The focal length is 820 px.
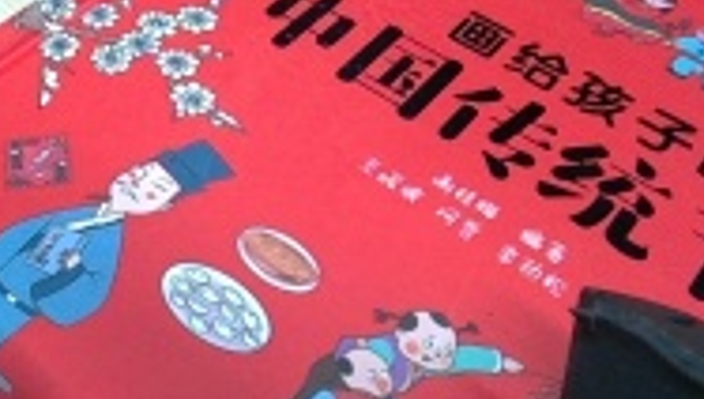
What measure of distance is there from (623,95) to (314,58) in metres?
0.051

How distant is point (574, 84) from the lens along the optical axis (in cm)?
14.9

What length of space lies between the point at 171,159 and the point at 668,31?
92 mm

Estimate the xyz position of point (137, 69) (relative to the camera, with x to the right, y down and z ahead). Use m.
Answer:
(-0.036, -0.022, 0.136)

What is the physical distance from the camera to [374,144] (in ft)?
0.438

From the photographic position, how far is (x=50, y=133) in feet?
0.408

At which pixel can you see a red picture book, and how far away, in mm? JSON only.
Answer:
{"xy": [434, 197], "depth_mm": 129}

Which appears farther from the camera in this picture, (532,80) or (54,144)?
(532,80)

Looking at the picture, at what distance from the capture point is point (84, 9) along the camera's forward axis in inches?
5.61

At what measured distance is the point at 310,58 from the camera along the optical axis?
14.3cm

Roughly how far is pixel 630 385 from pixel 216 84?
8.0cm

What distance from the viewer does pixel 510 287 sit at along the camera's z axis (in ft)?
0.399

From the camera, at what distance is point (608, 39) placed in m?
0.157

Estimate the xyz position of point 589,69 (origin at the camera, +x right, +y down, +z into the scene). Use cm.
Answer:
(3.9, -2.1, 15.2)

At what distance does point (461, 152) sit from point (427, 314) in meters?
0.031

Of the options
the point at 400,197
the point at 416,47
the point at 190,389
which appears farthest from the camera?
the point at 416,47

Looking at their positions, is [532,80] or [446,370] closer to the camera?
[446,370]

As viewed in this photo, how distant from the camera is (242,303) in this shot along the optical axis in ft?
0.368
